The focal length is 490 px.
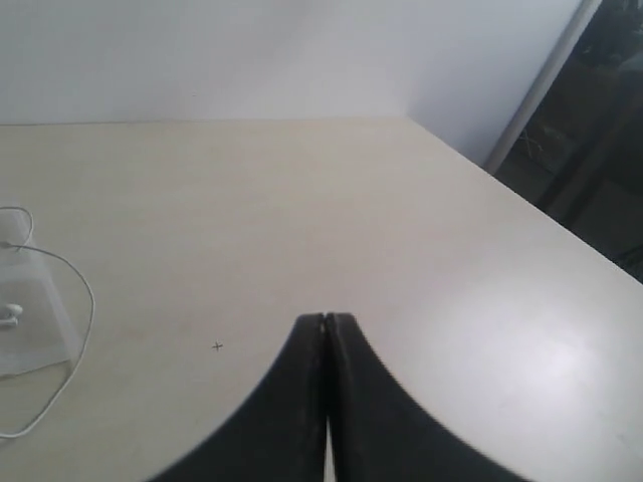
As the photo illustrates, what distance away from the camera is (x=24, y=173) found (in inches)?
21.23

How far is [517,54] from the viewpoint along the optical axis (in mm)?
1249

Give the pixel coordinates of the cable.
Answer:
[92, 306]

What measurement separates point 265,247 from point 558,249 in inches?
20.65

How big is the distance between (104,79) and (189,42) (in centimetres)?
12.1

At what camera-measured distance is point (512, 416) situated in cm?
49.1

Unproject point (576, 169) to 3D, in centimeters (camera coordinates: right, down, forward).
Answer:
(124.3, -23.7, 242.0)

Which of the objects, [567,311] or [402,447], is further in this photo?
[567,311]

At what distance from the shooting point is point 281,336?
471 millimetres

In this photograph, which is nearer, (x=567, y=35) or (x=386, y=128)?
(x=386, y=128)

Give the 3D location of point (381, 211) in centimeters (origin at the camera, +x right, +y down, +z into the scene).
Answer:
(9.0, -1.0, 72.6)

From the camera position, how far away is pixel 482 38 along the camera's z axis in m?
1.103

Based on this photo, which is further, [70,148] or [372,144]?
[372,144]

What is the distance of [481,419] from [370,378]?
1.465 ft

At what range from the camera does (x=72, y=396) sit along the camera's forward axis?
364 millimetres

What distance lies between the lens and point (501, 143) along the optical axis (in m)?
1.531

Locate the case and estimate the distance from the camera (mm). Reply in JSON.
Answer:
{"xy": [40, 321], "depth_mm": 403}

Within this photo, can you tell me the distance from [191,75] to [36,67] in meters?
0.196

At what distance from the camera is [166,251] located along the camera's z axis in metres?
0.512
